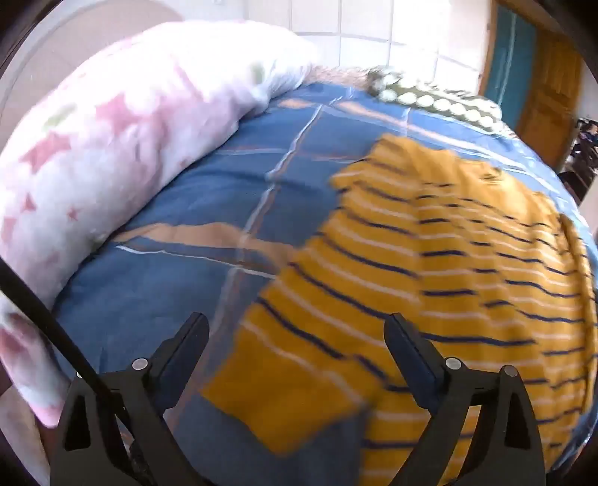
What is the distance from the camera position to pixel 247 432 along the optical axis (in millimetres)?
113

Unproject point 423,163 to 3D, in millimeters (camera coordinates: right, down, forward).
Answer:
(187, -129, 286)

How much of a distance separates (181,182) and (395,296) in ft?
0.925

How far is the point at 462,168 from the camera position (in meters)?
0.289

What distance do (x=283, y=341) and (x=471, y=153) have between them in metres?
0.511

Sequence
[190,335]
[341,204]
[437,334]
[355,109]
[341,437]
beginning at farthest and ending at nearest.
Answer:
[355,109]
[341,204]
[437,334]
[341,437]
[190,335]

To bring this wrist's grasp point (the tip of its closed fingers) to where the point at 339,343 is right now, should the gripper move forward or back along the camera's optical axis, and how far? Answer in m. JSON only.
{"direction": "forward", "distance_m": 0.021}

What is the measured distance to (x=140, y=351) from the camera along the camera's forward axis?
138mm

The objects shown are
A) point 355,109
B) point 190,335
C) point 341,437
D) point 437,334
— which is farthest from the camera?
point 355,109

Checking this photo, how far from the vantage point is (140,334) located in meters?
0.147

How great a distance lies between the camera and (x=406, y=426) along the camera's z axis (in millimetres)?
106

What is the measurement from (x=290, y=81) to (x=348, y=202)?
44.3 cm

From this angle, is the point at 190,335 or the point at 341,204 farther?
the point at 341,204

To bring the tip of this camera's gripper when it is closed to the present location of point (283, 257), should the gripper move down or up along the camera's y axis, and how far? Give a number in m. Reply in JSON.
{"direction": "up", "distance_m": 0.029}

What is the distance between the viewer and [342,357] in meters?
0.145

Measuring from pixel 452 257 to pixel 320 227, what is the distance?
134 millimetres

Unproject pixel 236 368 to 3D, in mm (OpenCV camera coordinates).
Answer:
(-43, 82, 141)

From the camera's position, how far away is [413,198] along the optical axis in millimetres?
241

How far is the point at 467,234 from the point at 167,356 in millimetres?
277

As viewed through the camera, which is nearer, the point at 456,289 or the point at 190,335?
the point at 190,335

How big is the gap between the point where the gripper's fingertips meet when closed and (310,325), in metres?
0.038

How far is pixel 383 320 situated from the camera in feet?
0.522

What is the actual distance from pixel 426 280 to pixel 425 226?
69mm

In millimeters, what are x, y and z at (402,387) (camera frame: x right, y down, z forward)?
(71, 93, 124)

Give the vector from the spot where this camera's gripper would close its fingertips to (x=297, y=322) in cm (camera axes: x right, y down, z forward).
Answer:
(0.0, 1.8, 3.3)

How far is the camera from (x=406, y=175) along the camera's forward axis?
26.9 centimetres

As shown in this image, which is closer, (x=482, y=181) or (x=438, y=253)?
(x=438, y=253)
